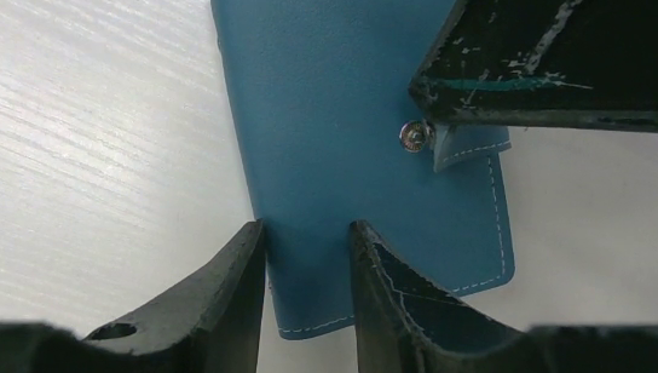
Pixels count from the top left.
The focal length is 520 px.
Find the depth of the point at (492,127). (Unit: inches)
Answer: 6.2
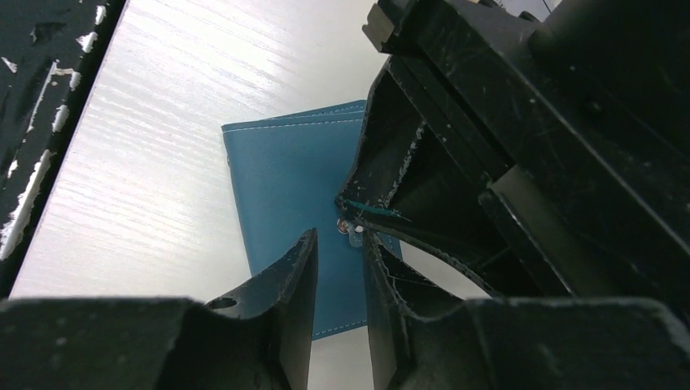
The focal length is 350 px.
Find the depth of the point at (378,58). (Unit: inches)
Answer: 7.3
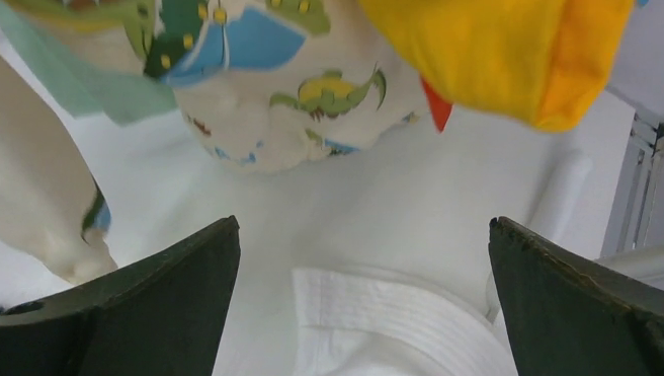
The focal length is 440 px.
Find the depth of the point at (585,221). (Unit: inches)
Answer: 18.7
